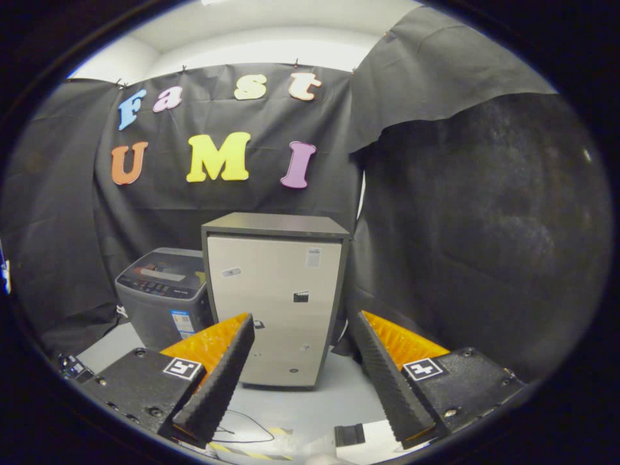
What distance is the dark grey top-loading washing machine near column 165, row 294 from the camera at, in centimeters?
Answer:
about 50.9 cm
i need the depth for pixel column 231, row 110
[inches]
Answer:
about 36.5 in
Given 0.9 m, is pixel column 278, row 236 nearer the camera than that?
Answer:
yep
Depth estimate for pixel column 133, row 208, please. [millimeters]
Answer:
about 935 mm
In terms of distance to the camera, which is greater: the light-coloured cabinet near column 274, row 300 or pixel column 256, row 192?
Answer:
pixel column 256, row 192
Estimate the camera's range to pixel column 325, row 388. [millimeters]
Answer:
about 776 mm
